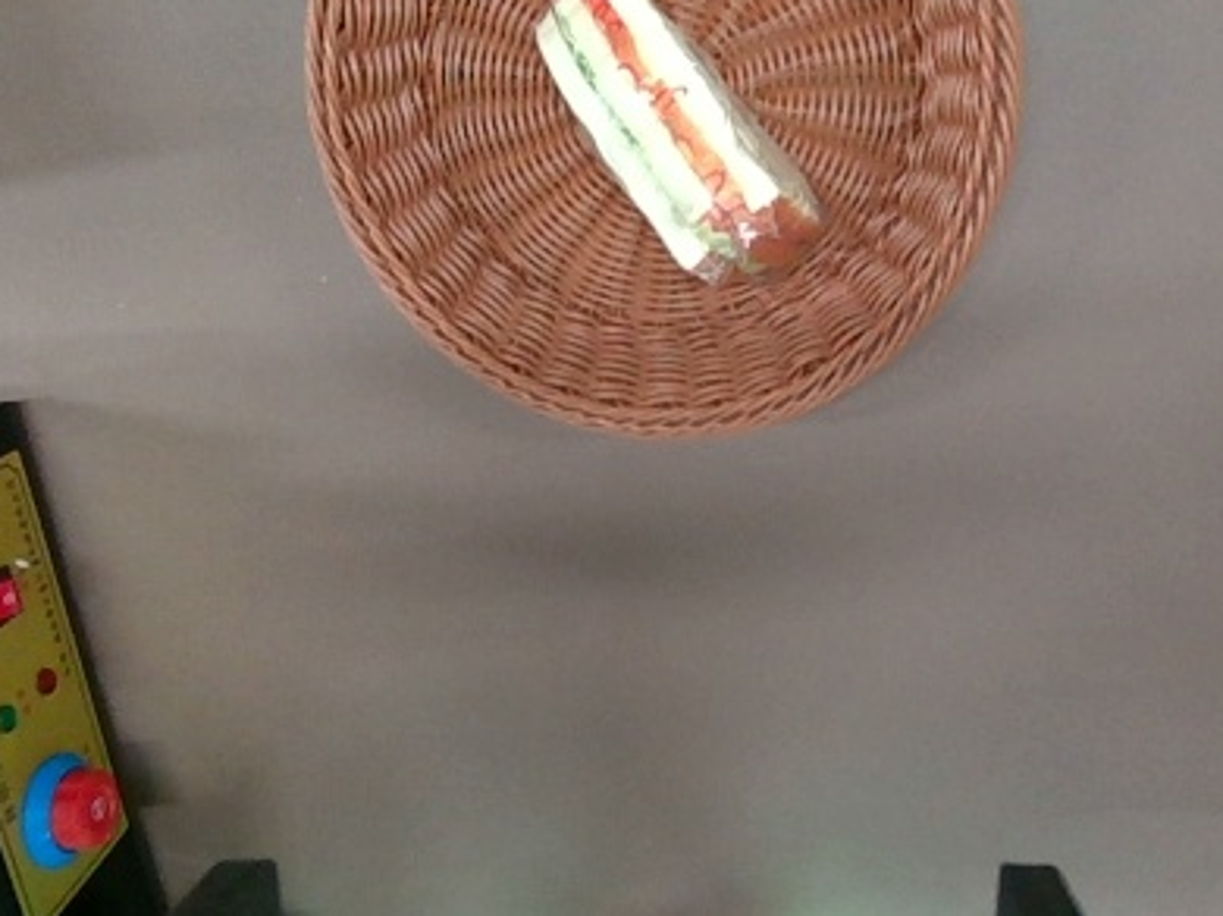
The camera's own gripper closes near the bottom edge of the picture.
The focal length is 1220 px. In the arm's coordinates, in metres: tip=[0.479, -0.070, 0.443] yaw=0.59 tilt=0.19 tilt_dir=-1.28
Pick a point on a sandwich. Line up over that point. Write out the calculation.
Sandwich: pixel (678, 114)
Going straight down, the gripper lands at: (757, 294)
Offset right in the image ≈ -0.027 m
Offset up in the image ≈ 0.084 m
Image right, in the arm's axes = (cos(yaw), sin(yaw)) = (cos(0.59), sin(0.59)) = (0.831, 0.556)
Image up, in the arm's axes = (-sin(yaw), cos(yaw)) = (-0.556, 0.831)
Move = offset right × image right + offset up × image up = -0.027 × (0.831, 0.556) + 0.084 × (-0.556, 0.831) = (-0.069, 0.055) m
New position = tip + move = (0.479, -0.070) + (-0.069, 0.055) = (0.410, -0.015) m
Length of the move = √((-0.069)² + 0.055²) = 0.088 m
Lined up to begin with (within 0.02 m)? 0.088 ≥ 0.02, so no
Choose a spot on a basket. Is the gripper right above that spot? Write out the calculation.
Basket: pixel (453, 258)
Going straight down, the gripper lands at: (757, 294)
Offset right in the image ≈ -0.138 m
Offset up in the image ≈ 0.019 m
Image right, in the arm's axes = (cos(yaw), sin(yaw)) = (cos(0.59), sin(0.59)) = (0.831, 0.556)
Image up, in the arm's axes = (-sin(yaw), cos(yaw)) = (-0.556, 0.831)
Move = offset right × image right + offset up × image up = -0.138 × (0.831, 0.556) + 0.019 × (-0.556, 0.831) = (-0.125, -0.061) m
New position = tip + move = (0.479, -0.070) + (-0.125, -0.061) = (0.354, -0.131) m
Length of the move = √((-0.125)² + (-0.061)²) = 0.139 m
Lined up (within 0.02 m)? 0.139 ≥ 0.02, so no
